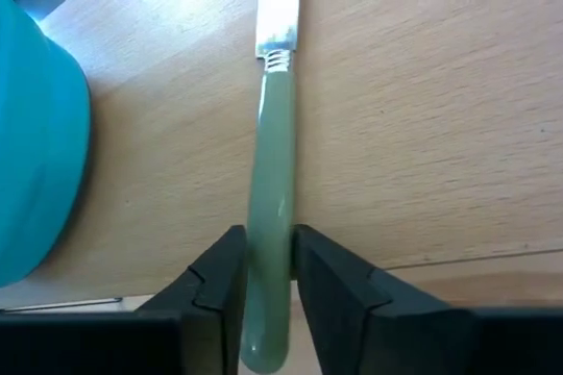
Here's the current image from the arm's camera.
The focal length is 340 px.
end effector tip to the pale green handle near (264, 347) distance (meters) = 0.031
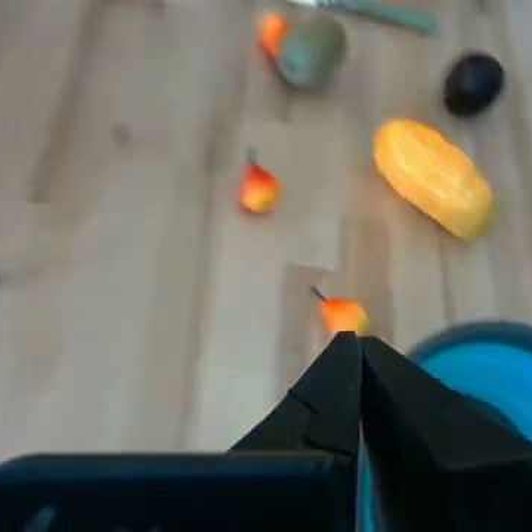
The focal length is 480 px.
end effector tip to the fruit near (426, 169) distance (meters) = 0.260
